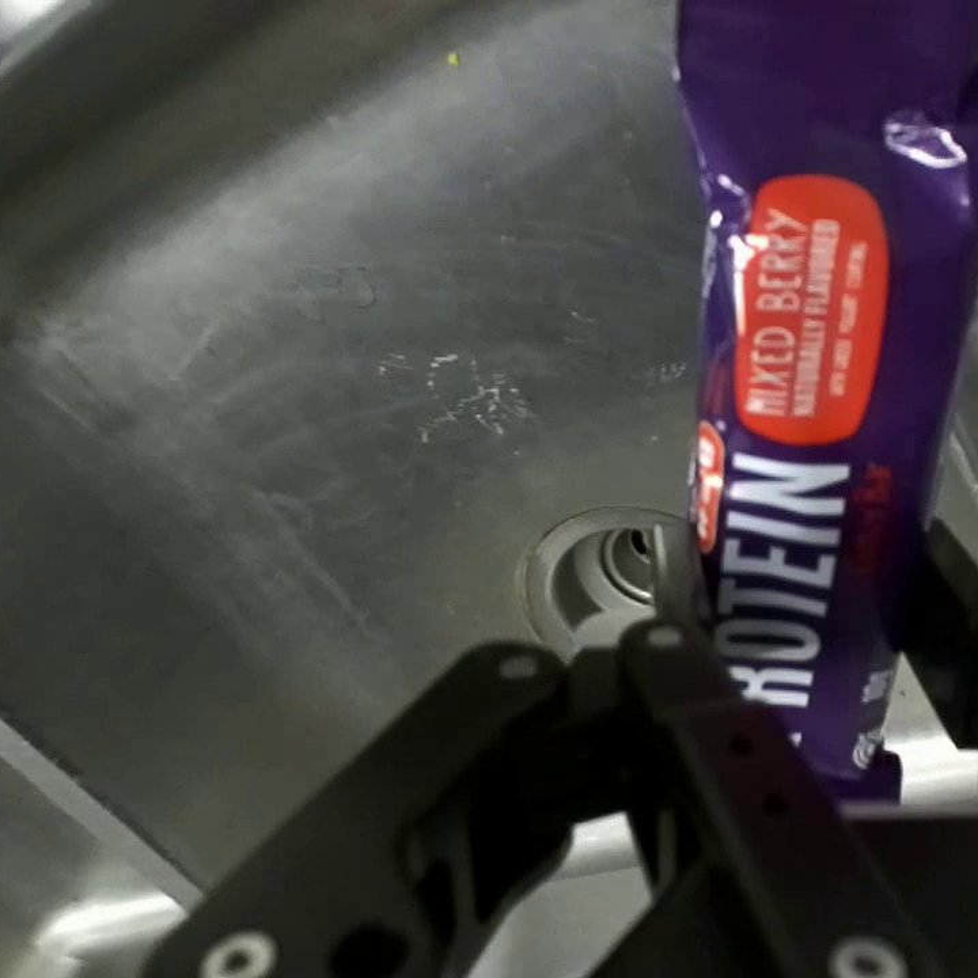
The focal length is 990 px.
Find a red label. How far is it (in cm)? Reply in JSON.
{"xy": [811, 256], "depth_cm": 12.1}
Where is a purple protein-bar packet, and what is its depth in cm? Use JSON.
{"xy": [860, 99], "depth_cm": 11.3}
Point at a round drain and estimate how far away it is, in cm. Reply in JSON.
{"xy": [588, 575], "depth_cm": 47.7}
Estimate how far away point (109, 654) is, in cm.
41.4
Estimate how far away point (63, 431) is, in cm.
42.3
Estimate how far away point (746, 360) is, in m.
0.130
